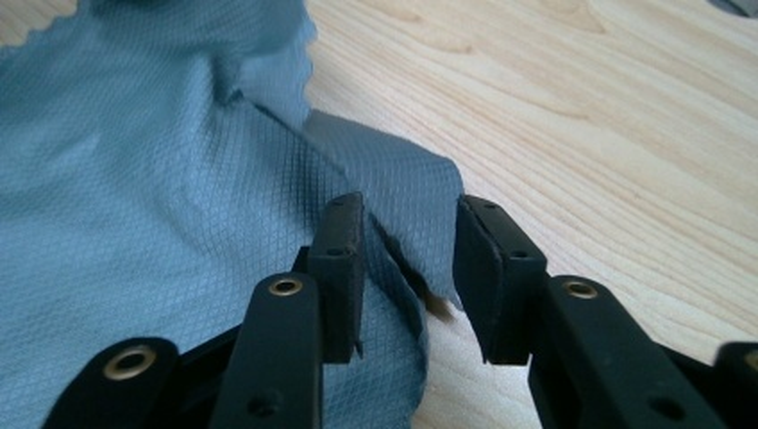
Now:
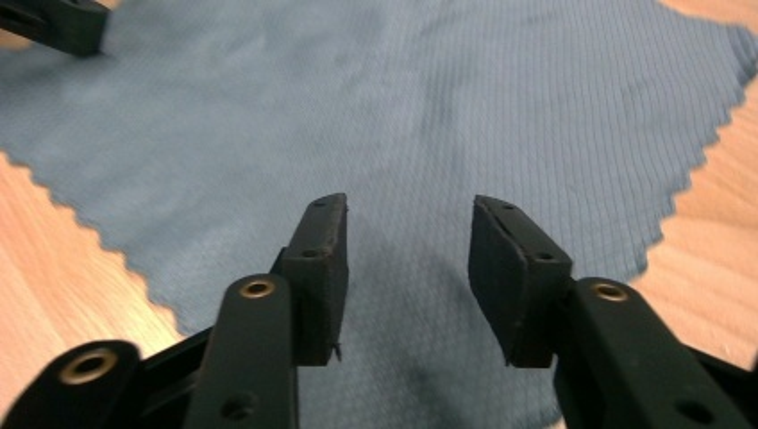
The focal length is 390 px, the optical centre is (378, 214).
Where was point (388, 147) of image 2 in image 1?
[210, 275]
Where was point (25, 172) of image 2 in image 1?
out of view
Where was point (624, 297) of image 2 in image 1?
on the gripper
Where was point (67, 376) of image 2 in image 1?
on the gripper
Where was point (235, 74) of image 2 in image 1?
[57, 184]
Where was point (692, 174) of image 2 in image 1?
hidden
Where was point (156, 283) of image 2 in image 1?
out of view
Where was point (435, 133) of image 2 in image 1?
[260, 255]
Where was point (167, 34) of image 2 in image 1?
out of view
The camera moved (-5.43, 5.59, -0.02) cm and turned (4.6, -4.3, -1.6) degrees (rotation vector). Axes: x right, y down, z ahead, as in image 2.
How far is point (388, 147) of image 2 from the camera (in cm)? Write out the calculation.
Same point in image 1: (210, 275)
Lens distortion: small
With the camera's turn undone = (210, 275) rotated by (-4.6, 4.3, 1.6) degrees = (239, 301)
Shift in y = 301 - 147 = 154 px
Pixels from centre = 301 - 214 = 87 px
Depth = (focal length * move down - pixels from centre * move ahead) / shift = (390 * 5.59 - 87 * (-0.02)) / 154 = (2180.1 - (-1.74)) / 154 = 2181.84 / 154 = 14.2 cm
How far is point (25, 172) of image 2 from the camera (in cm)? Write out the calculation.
Same point in image 1: out of view, so can't triangulate
Estimated depth ≈ 13.6 cm
